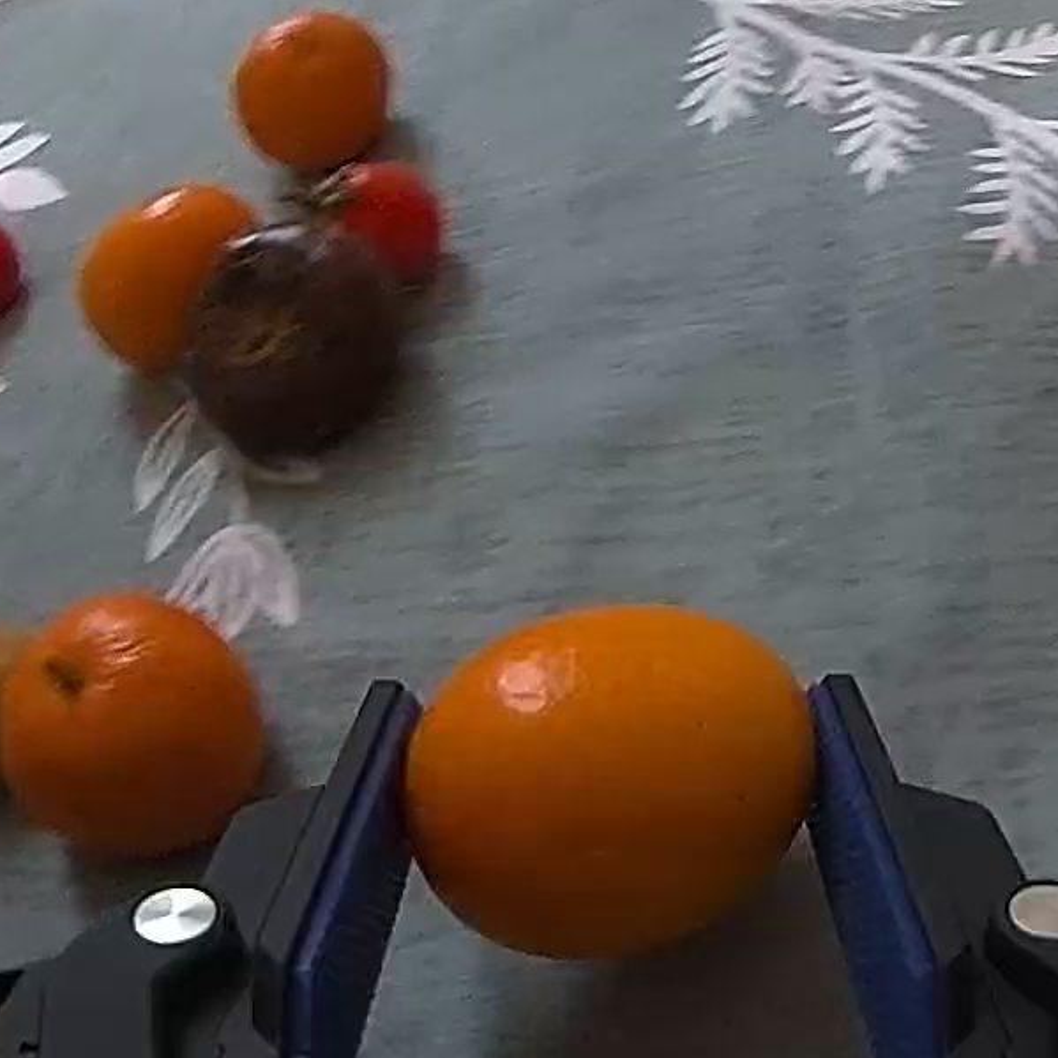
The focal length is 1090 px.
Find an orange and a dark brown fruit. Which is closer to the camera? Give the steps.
Orange: pixel (606, 774), depth ≈ 9.9 cm
Dark brown fruit: pixel (292, 320), depth ≈ 18.5 cm
Comparison: 9.9 < 18.5
Closer: orange
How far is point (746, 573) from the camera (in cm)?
15.9
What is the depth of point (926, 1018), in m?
0.07
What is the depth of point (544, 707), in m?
0.10
